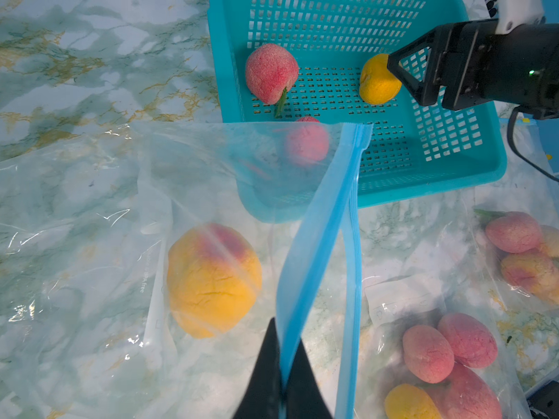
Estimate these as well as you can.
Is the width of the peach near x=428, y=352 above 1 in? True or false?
true

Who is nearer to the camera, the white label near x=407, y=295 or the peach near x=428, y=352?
the peach

